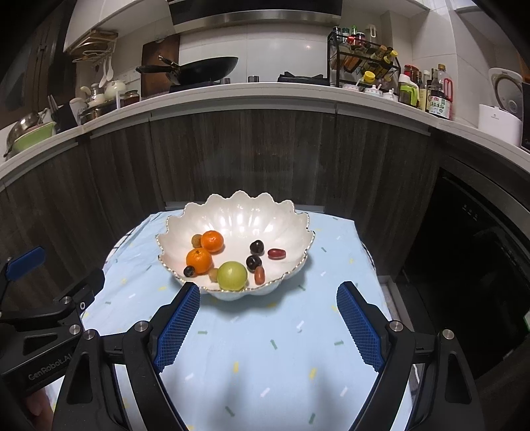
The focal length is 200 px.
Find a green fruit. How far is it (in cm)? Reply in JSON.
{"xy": [232, 276], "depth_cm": 29.4}
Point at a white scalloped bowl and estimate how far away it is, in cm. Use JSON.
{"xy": [243, 219], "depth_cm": 46.2}
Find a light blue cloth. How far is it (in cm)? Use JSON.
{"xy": [275, 361], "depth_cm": 22.4}
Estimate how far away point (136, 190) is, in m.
0.673
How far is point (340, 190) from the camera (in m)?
0.634
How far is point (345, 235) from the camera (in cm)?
43.3
